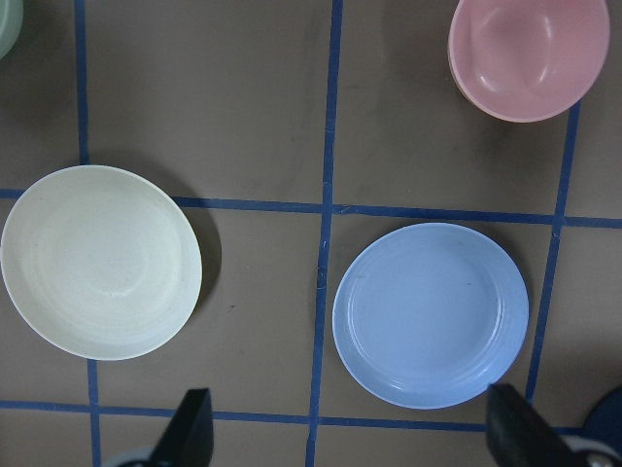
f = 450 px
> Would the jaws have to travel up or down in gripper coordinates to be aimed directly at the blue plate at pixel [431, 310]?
Move the gripper down.
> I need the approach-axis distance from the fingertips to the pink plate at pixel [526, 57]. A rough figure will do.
28 centimetres more.
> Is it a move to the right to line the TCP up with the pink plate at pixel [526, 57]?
Yep
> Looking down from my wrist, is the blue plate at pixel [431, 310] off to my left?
Nope
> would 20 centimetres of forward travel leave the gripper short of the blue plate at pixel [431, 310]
Yep
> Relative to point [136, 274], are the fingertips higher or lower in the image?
The fingertips are lower in the image.
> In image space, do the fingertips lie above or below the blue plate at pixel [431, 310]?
In the image, the fingertips are below the blue plate at pixel [431, 310].
